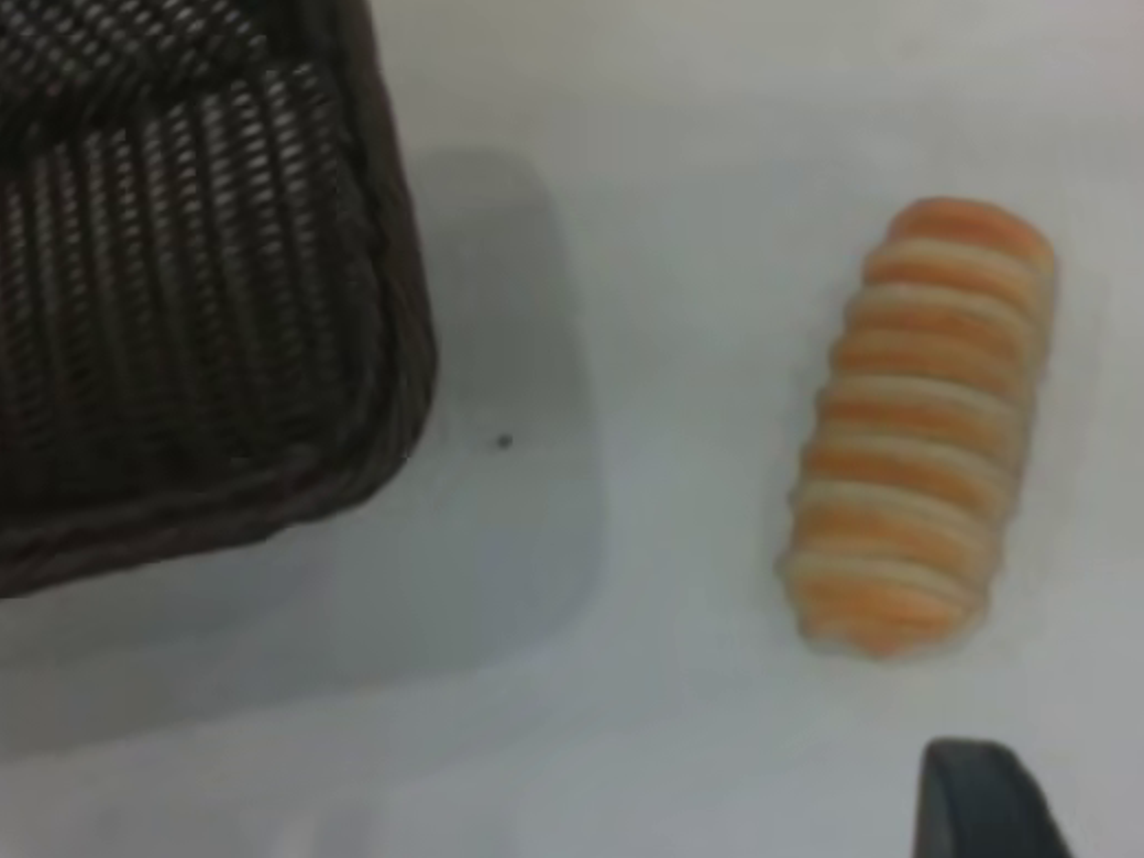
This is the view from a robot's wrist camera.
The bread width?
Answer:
2.4 inches
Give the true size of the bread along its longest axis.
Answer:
5.6 inches
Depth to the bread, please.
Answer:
15.1 inches
